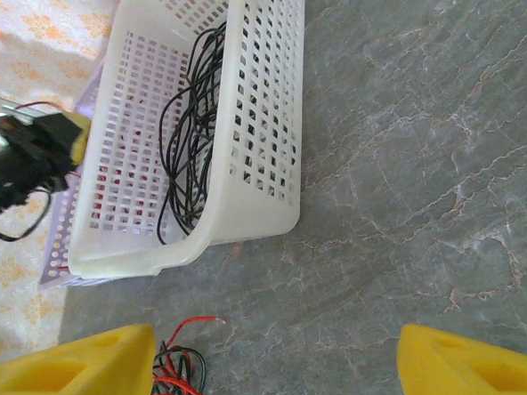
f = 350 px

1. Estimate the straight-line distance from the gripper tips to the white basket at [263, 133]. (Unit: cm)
15.5 cm
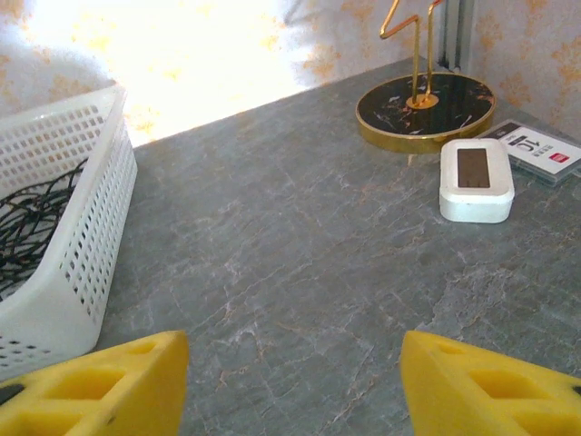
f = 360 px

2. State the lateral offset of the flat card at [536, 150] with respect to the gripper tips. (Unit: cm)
Right 22.4 cm
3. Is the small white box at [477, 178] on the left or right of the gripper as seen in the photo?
Right
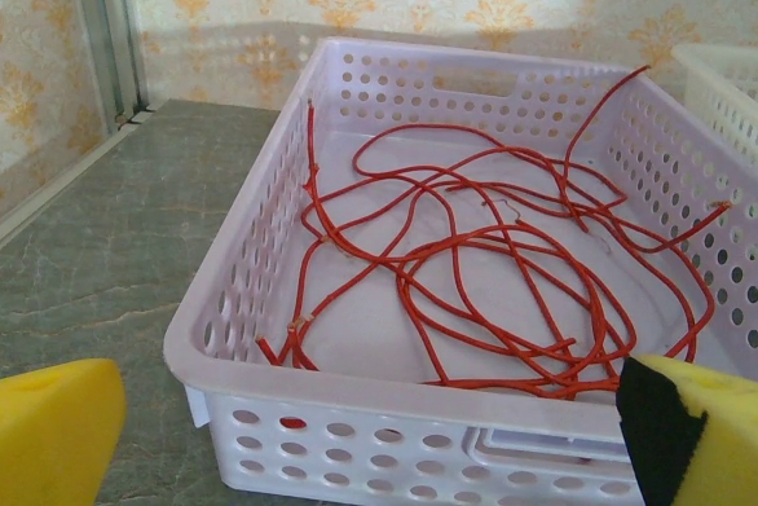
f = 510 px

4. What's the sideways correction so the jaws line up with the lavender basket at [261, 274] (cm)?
Left 4.5 cm
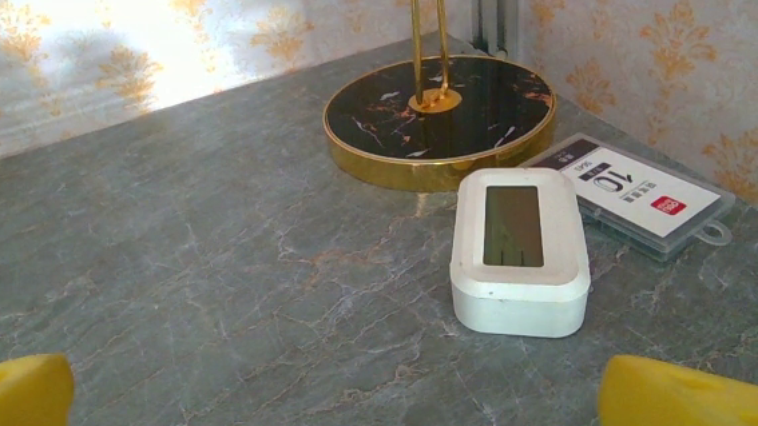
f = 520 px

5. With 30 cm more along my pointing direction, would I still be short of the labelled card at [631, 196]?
No
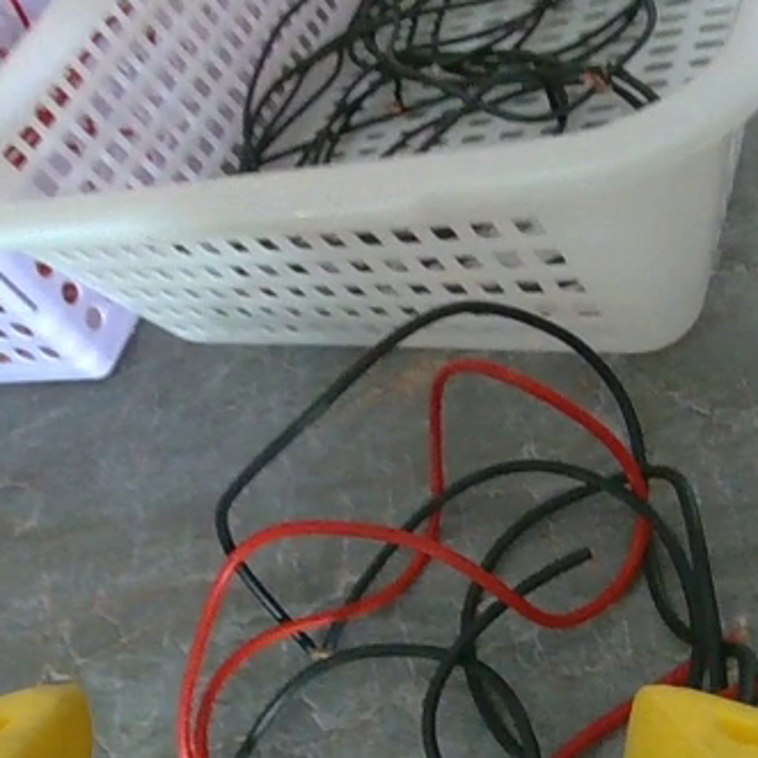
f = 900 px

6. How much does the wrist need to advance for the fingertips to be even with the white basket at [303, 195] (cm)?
11.5 cm
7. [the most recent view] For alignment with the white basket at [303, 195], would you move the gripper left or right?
Left
